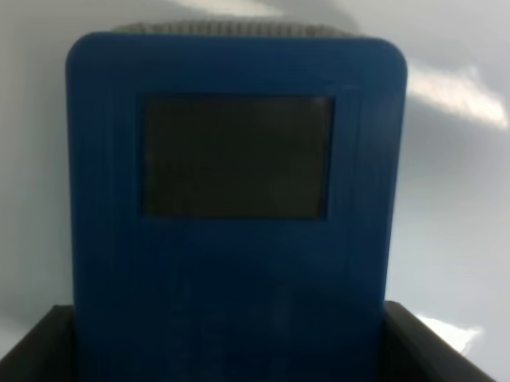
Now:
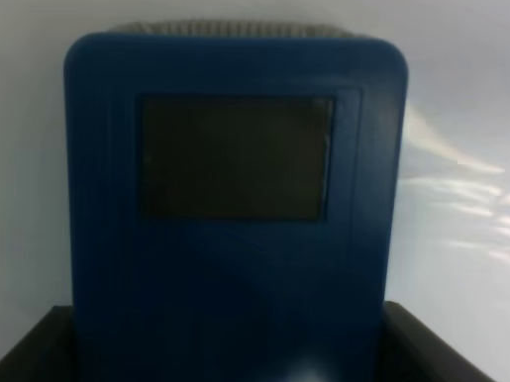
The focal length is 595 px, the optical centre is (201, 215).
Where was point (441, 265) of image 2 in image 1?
out of view
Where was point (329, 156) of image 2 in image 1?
moved
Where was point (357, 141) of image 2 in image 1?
moved
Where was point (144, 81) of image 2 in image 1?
moved
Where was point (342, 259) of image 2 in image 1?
moved
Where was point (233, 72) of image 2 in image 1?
moved
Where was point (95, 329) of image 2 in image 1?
moved
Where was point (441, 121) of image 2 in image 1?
out of view
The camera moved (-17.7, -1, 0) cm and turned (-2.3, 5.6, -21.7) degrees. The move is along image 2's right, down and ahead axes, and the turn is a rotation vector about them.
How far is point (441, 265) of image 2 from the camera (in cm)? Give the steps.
Match in image 1: out of view, so can't triangulate
Estimated depth: about 13.9 cm
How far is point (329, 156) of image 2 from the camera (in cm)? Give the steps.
Match in image 1: it moved, so can't triangulate
Estimated depth: about 9.9 cm
